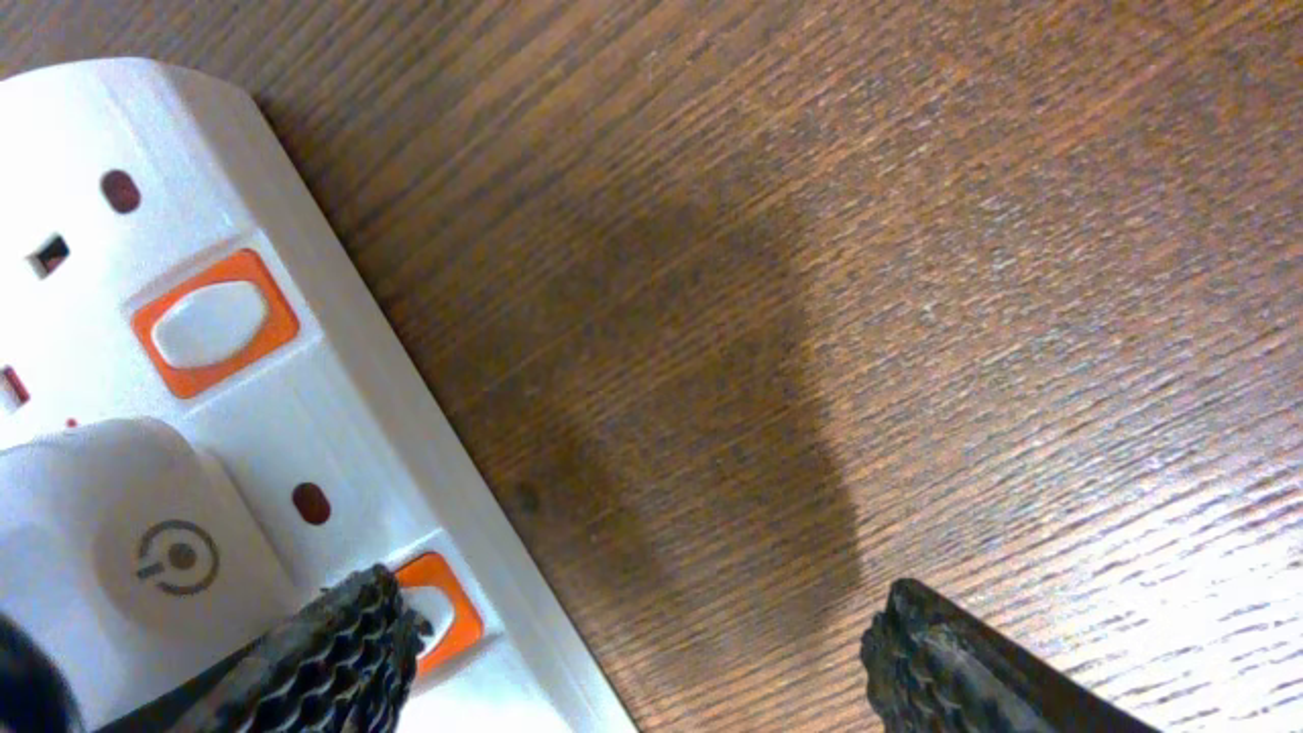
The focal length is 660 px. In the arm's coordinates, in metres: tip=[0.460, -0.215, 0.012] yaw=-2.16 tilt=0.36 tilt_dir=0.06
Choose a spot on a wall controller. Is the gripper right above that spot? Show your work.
Wall controller: pixel (237, 465)
Going straight down, the gripper lands at: (670, 552)
Error right in the picture ≈ -0.061 m
Error up in the picture ≈ 0.019 m
Picture right, in the arm's axes = (cos(yaw), sin(yaw)) = (cos(-2.16), sin(-2.16)) = (-0.556, -0.831)
Picture up, in the arm's axes = (-sin(yaw), cos(yaw)) = (0.831, -0.556)
Move = error right × picture right + error up × picture up = -0.061 × (-0.556, -0.831) + 0.019 × (0.831, -0.556) = (0.050, 0.040) m
Target = tip + move = (0.460, -0.215) + (0.050, 0.040) = (0.510, -0.175) m
Distance to move = √(0.050² + 0.040²) = 0.064 m
Lined up (within 0.02 m)? 0.064 ≥ 0.02, so no
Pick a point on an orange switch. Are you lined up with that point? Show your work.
Orange switch: pixel (218, 322)
Going straight down, the gripper lands at: (670, 552)
Error right in the picture ≈ -0.064 m
Error up in the picture ≈ 0.040 m
Picture right, in the arm's axes = (cos(yaw), sin(yaw)) = (cos(-2.16), sin(-2.16)) = (-0.556, -0.831)
Picture up, in the arm's axes = (-sin(yaw), cos(yaw)) = (0.831, -0.556)
Move = error right × picture right + error up × picture up = -0.064 × (-0.556, -0.831) + 0.040 × (0.831, -0.556) = (0.069, 0.031) m
Target = tip + move = (0.460, -0.215) + (0.069, 0.031) = (0.529, -0.184) m
Distance to move = √(0.069² + 0.031²) = 0.076 m
Lined up (within 0.02 m)? 0.076 ≥ 0.02, so no
